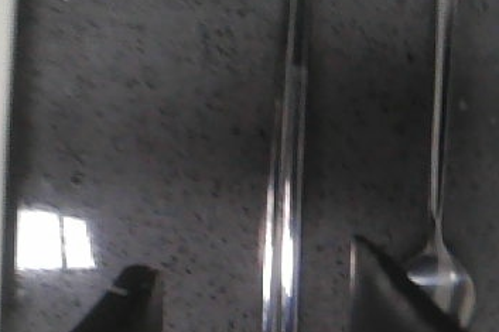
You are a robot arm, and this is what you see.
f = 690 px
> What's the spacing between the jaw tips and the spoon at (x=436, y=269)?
approx 15.2 cm
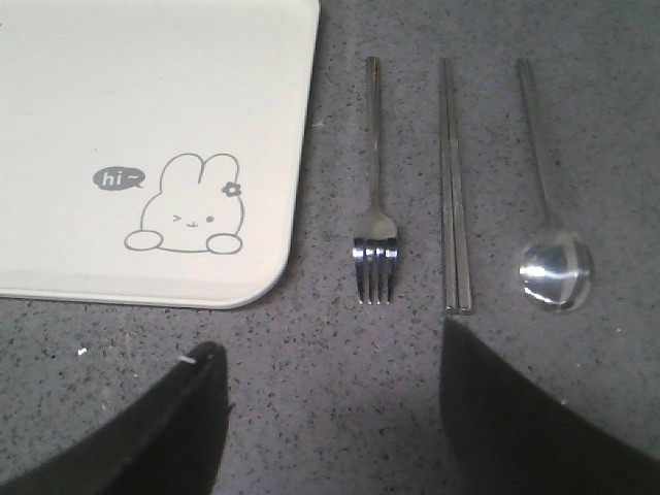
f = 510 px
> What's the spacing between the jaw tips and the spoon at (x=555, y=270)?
approx 19.8 cm
